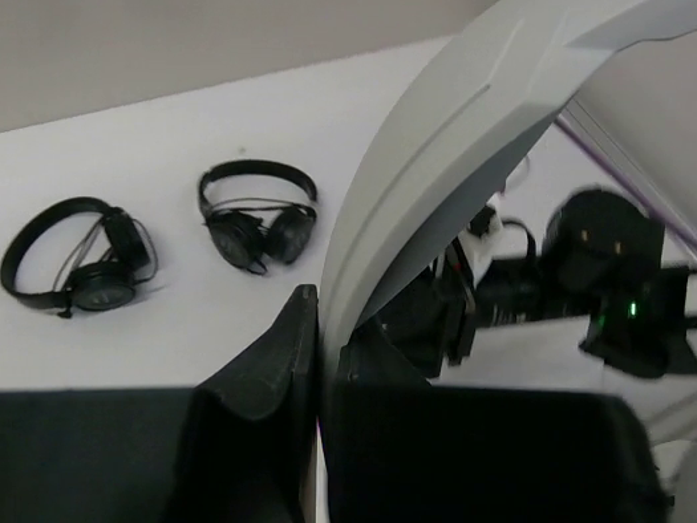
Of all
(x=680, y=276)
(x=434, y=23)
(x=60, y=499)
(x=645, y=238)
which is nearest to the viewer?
(x=60, y=499)

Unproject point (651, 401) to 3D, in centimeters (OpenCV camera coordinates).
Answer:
(36.1, 16.7, 61.6)

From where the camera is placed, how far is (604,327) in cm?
38.8

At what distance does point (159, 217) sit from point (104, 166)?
0.393 feet

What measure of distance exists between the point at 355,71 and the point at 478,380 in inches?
21.32

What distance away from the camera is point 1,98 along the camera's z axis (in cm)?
68.7

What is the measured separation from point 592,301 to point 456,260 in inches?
4.62

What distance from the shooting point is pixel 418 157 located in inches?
3.63

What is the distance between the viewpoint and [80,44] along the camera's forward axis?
0.667 m

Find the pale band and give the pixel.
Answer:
[464,94]

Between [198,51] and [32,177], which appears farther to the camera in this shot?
[198,51]

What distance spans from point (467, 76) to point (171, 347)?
567 millimetres

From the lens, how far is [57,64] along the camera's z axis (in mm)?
677

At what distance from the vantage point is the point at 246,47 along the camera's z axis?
2.551 feet

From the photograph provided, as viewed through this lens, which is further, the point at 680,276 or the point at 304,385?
the point at 680,276

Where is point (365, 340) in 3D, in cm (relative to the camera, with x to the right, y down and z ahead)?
(0.3, 1.6, 10.4)

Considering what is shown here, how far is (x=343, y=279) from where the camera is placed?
0.104m

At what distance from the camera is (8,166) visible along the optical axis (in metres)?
0.700
